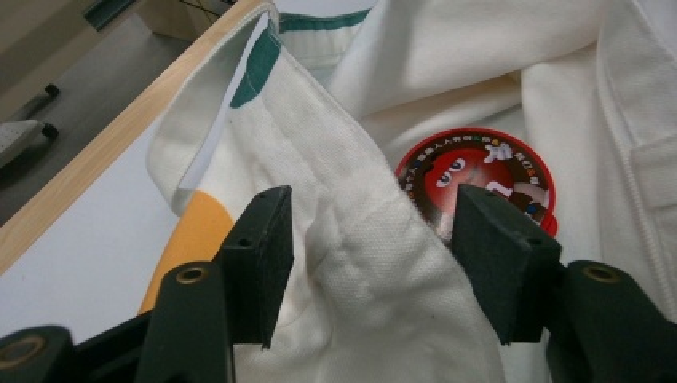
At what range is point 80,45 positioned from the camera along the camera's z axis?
112.6 centimetres

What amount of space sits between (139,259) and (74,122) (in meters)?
1.66

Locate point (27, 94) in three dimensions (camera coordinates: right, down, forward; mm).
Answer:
(-968, -301, 1070)

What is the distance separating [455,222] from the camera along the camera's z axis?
9.9 centimetres

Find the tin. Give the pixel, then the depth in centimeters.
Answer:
[479, 171], 14.2 centimeters

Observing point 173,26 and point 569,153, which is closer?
point 569,153

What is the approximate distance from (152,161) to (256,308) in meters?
0.15

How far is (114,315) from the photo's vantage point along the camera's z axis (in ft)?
0.80

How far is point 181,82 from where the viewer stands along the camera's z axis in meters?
0.41

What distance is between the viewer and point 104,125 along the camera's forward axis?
145.4 centimetres

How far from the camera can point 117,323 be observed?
0.24 meters

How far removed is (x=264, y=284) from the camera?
72 millimetres

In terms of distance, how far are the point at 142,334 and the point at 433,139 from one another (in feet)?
0.44

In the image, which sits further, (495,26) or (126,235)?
(126,235)

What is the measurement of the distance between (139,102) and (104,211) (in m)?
0.17

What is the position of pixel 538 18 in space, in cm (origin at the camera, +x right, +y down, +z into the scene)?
(10.9, -9.4, 18.7)

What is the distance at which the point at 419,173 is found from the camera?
15.1 centimetres

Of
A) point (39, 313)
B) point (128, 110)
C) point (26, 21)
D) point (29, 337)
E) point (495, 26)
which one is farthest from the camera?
point (26, 21)
